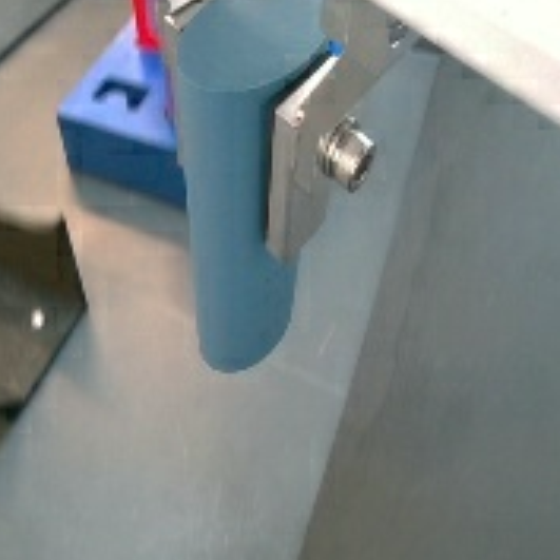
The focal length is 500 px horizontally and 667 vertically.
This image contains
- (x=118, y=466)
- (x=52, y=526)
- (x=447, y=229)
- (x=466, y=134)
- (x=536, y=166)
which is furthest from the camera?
(x=466, y=134)

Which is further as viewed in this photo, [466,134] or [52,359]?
[466,134]

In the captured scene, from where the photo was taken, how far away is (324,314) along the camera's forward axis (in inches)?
15.53

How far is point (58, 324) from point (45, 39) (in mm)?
370

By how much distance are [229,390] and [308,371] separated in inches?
2.32

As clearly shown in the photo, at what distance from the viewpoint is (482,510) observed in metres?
0.225

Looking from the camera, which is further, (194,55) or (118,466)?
(118,466)

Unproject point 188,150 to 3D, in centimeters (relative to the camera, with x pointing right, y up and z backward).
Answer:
(-2.4, 2.6, -12.8)

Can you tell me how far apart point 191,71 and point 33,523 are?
27.0cm

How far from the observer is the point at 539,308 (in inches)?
10.60

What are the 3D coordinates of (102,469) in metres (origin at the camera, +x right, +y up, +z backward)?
(-0.117, -0.094, -0.315)

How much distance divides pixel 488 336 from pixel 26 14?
0.613m

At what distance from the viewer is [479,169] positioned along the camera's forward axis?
0.390m

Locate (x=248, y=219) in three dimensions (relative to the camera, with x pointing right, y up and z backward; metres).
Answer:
(-0.009, 0.013, -0.137)

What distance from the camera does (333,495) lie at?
30.0 cm

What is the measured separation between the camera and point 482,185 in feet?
1.230

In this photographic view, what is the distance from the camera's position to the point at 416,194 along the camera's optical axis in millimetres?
449

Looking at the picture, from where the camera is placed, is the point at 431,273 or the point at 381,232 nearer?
the point at 431,273

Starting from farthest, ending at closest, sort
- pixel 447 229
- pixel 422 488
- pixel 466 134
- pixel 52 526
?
pixel 466 134
pixel 447 229
pixel 52 526
pixel 422 488

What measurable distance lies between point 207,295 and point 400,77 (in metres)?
0.480

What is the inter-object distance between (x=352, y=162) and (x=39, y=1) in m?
0.663

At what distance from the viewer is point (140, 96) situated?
0.466 meters

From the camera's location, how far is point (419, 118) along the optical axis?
53.6cm
